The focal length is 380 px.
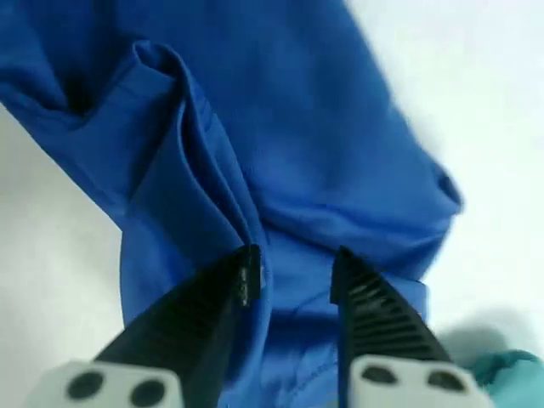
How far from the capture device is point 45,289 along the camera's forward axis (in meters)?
0.178

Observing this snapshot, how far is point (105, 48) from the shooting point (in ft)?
0.448

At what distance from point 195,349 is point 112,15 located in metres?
0.115

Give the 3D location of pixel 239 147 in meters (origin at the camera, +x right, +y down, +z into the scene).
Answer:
(-0.016, -0.022, 0.146)

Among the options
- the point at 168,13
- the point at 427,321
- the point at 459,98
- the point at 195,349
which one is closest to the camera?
the point at 195,349

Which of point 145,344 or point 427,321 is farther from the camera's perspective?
point 427,321

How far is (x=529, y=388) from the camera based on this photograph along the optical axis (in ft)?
0.595

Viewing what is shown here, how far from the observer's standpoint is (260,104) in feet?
0.472

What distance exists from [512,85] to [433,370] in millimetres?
145

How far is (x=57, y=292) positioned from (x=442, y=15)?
0.209 m

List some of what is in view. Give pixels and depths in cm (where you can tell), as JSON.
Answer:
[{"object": "bunched blue cloth", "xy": [280, 127]}, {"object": "teal shirt", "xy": [510, 374], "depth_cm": 18.4}]

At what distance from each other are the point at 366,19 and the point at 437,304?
14.2 centimetres

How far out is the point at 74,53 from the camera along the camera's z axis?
0.454 ft

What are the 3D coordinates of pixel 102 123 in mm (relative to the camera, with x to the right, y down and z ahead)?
(-65, -29, 140)

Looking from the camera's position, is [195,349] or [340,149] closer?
[195,349]

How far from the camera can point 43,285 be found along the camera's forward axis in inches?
6.99

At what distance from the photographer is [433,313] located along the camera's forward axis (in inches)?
7.90

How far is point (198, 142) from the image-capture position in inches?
5.47
